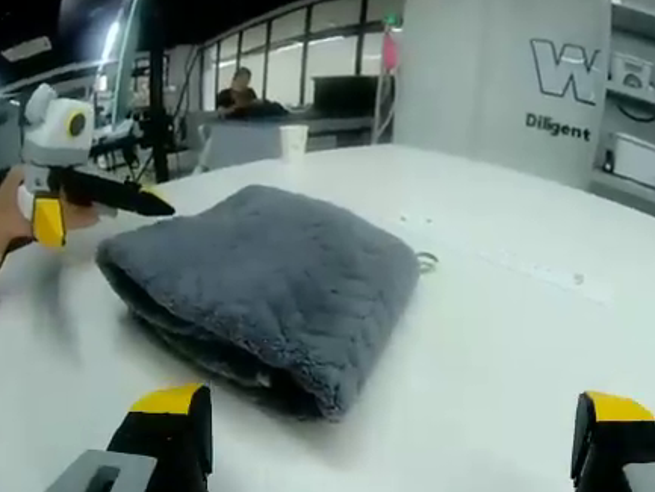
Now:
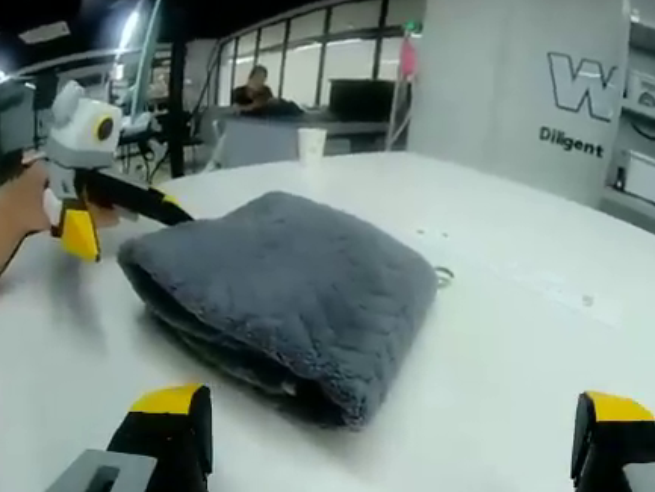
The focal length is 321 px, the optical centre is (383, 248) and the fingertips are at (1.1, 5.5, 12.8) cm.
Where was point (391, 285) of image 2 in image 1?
[366, 269]
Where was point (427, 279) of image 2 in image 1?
[408, 264]
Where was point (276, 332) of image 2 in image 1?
[242, 319]
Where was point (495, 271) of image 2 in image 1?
[481, 254]
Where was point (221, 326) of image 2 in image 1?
[191, 317]
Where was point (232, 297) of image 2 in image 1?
[200, 287]
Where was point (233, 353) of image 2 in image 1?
[207, 345]
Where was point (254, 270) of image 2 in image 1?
[228, 262]
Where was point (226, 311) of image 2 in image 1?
[194, 300]
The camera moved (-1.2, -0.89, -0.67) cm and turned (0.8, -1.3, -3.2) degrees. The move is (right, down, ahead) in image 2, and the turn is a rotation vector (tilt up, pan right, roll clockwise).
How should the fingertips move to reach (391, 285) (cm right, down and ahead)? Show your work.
Match in image 1: (366, 269)
Lens distortion: small
Corrected for the turn = (366, 269) rotated by (-0.8, 1.3, 3.2) degrees = (372, 273)
Parallax in x = 372 − 391 = -19 px
Pixels from centre = 372 − 383 = -11 px
Depth = (focal length × move right − pixels from centre × move ahead) / parallax = (321 × (-1.2) − (-11) × (-0.67)) / (-19) = (-385.2 − 7.37) / (-19) = -392.57 / (-19) = 20.7 cm
Right of the camera = (x − centre x) × depth / focal length = (391 − 383) × 20.7 / 321 = 0.5 cm
Down from the camera = (y − centre y) × depth / focal length = (285 − 248) × 20.7 / 321 = 2.4 cm
From the fingertips = (right, down, depth) − fingertips = (0.5, 2.4, 20.7) − (1.1, 5.5, 12.8) = (-0.6, -3.1, 7.9) cm
Between the fingers? no
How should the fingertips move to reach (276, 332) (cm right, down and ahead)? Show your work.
Match in image 1: (242, 319)
Lens distortion: too large to triangulate
Depth by eye ≈ 14.4 cm
Right of the camera ≈ -5.1 cm
Down from the camera ≈ 4.0 cm
From the fingertips = (right, down, depth) − fingertips = (-5.1, 4.0, 14.4) − (1.1, 5.5, 12.8) = (-6.2, -1.5, 1.6) cm
Between the fingers? no
